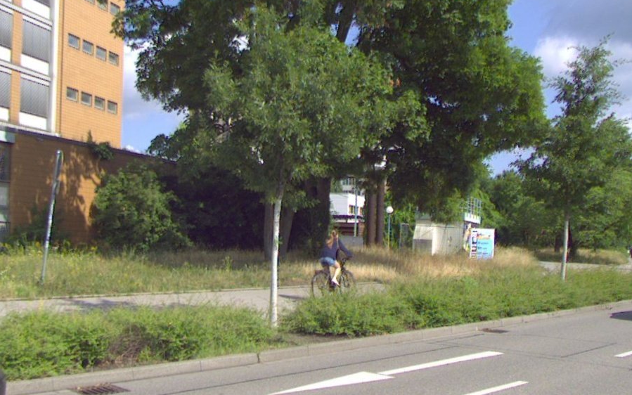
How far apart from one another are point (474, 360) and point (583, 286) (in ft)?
31.1

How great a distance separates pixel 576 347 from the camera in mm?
11376

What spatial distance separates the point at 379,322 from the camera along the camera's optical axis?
11.7 m

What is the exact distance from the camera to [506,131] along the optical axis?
2332cm

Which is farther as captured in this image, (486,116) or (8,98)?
(8,98)

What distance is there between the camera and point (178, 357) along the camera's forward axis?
28.5ft

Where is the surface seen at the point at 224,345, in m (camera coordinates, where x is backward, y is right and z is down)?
(-9.20, -1.23, 1.91)

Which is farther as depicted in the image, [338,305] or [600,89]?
[600,89]

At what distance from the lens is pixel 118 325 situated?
8.23m

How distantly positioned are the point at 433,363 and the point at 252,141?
436cm

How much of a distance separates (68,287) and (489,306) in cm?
900

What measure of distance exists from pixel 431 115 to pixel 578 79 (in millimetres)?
6576

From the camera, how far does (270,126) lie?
9.71 m

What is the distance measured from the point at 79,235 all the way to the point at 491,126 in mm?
16908

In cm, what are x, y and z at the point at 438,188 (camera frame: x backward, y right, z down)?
(-2872, 483, -34)

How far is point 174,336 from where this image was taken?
341 inches

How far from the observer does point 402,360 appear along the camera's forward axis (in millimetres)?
9523

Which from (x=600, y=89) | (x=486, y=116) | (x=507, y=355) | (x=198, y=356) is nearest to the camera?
(x=198, y=356)

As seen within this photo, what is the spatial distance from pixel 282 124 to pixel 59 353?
4189 millimetres

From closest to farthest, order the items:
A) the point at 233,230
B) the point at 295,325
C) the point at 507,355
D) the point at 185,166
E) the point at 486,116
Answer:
the point at 507,355 < the point at 295,325 < the point at 185,166 < the point at 486,116 < the point at 233,230

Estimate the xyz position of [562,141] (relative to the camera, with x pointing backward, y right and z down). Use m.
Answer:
(-19.35, 6.47, -1.39)

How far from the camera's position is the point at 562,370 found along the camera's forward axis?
9.18m

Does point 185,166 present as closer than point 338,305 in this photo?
No
